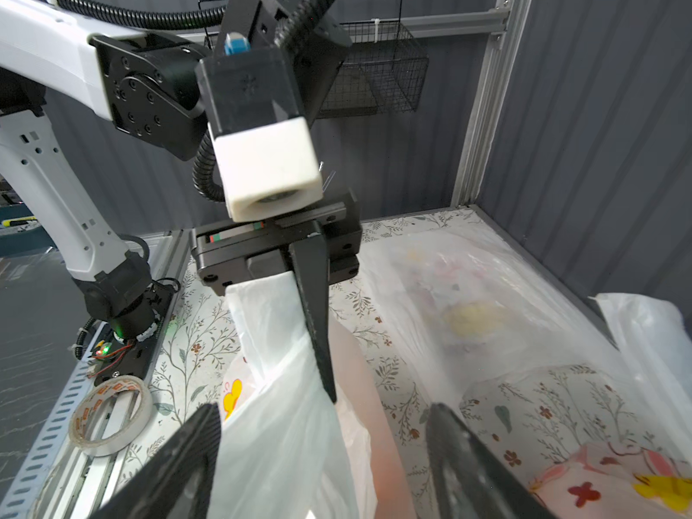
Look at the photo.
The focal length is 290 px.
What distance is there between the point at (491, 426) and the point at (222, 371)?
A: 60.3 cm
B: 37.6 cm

B

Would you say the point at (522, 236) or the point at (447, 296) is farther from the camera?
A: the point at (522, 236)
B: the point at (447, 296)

A

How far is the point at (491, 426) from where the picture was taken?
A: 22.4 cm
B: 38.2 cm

B

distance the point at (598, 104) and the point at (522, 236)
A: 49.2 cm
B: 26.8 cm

B

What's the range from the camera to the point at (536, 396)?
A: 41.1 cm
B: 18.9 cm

A

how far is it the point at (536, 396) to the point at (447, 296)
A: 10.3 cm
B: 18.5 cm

B

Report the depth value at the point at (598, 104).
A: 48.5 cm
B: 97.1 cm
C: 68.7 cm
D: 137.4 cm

A

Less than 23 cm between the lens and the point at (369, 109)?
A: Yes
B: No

B

